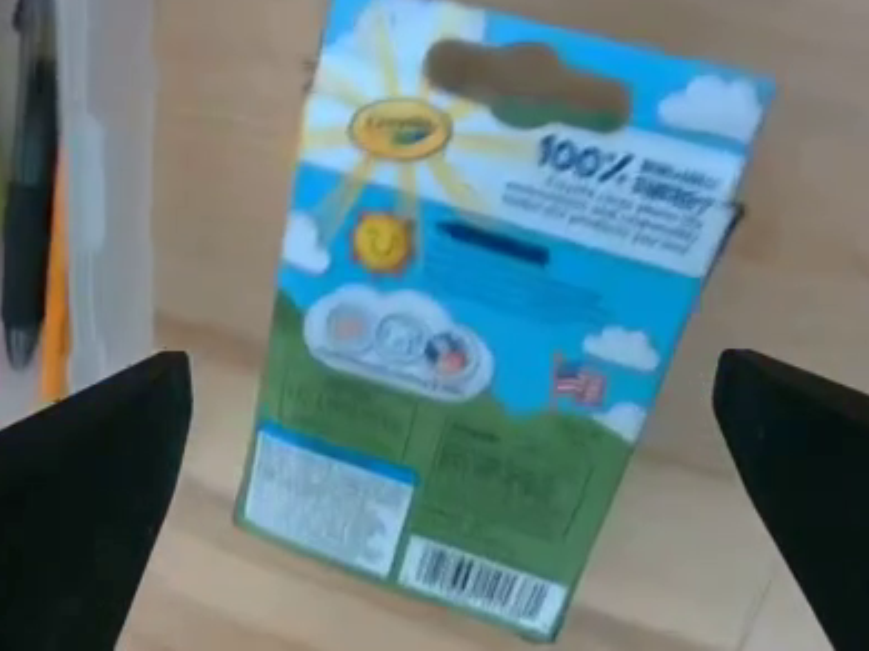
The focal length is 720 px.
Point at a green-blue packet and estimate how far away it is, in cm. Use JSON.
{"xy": [503, 332], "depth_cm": 12.2}
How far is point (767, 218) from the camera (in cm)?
13.2
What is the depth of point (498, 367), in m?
0.12
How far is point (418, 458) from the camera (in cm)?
13.5
